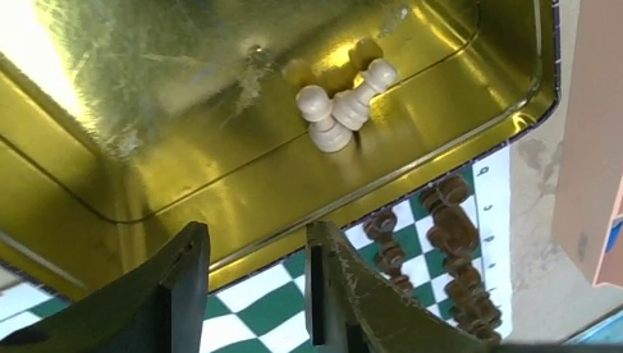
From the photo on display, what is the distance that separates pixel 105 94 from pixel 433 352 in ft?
0.476

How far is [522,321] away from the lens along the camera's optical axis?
483 mm

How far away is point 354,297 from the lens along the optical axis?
95 millimetres

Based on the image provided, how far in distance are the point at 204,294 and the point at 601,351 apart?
106 mm

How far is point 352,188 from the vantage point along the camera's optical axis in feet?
0.652

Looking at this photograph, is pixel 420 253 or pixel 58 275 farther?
pixel 420 253

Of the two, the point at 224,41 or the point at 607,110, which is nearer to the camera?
the point at 224,41

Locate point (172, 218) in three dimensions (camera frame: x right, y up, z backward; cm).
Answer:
(-5.6, -1.6, -22.0)

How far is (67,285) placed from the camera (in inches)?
6.74

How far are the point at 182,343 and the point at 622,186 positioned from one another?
24.2cm

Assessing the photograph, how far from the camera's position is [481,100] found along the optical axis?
0.197 m

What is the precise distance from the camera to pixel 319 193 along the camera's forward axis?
20.3 centimetres

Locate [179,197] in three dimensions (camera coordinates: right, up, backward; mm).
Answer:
(-53, -8, -221)

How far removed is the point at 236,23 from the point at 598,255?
261 millimetres

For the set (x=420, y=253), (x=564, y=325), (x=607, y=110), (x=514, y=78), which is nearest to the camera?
(x=514, y=78)

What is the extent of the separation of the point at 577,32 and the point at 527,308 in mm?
287

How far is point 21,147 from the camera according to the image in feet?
0.588

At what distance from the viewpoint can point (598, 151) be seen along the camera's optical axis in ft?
0.898

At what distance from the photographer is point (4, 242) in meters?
0.151

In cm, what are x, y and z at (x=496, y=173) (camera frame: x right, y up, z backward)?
(10.0, 0.2, -30.0)

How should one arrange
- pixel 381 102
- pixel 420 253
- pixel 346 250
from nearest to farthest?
pixel 346 250, pixel 381 102, pixel 420 253

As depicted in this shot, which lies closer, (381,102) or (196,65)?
(196,65)

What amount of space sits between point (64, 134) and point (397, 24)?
12.3 cm
